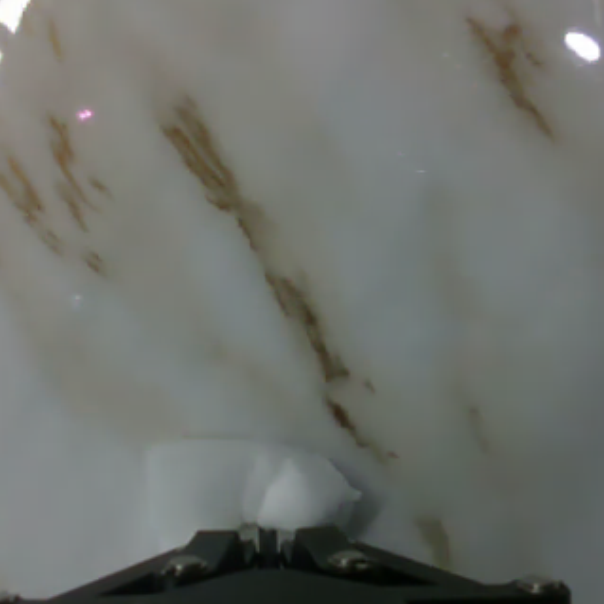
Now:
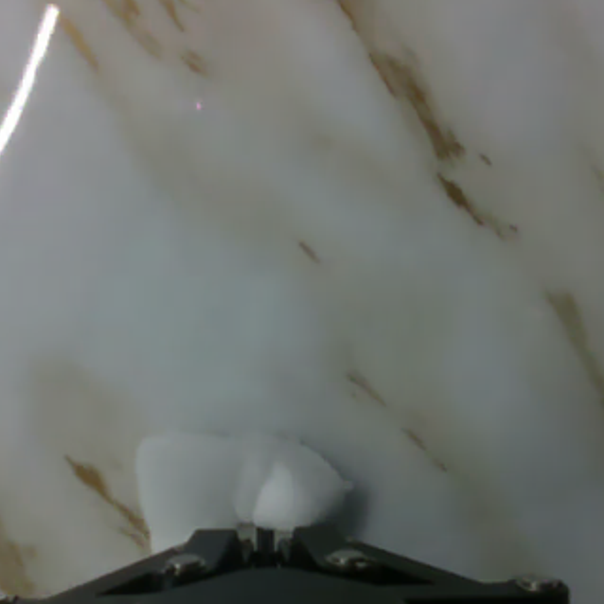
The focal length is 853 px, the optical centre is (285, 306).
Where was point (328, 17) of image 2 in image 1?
[227, 233]
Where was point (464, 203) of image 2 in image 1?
[347, 424]
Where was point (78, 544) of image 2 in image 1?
out of view
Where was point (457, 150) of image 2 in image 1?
[343, 373]
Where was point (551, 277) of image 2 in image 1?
[424, 501]
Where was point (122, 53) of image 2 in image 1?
[21, 245]
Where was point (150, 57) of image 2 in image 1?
[50, 252]
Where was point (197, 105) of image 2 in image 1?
[95, 303]
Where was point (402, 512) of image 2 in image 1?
out of view
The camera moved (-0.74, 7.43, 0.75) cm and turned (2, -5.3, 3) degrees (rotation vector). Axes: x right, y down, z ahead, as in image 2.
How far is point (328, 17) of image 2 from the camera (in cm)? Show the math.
In image 1: (227, 233)
Lens distortion: small
Corrected for the turn = (227, 233) rotated by (-2, 5.3, -3) degrees = (303, 264)
Parallax in y = 264 − 17 = 247 px
Pixels from centre = 264 − 306 = -42 px
Depth = (focal length × move down − pixels from centre × move ahead) / parallax = (853 × 7.43 − (-42) × 0.75) / 247 = (6337.79 − (-31.5)) / 247 = 6369.29 / 247 = 25.8 cm
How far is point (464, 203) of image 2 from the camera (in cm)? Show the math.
In image 1: (347, 424)
Lens distortion: small
Corrected for the turn = (347, 424) rotated by (-2, 5.3, -3) degrees = (435, 450)
Parallax in y = 450 − 203 = 247 px
Pixels from centre = 450 − 306 = 144 px
Depth = (focal length × move down − pixels from centre × move ahead) / parallax = (853 × 7.43 − 144 × 0.75) / 247 = (6337.79 − 108) / 247 = 6229.79 / 247 = 25.2 cm
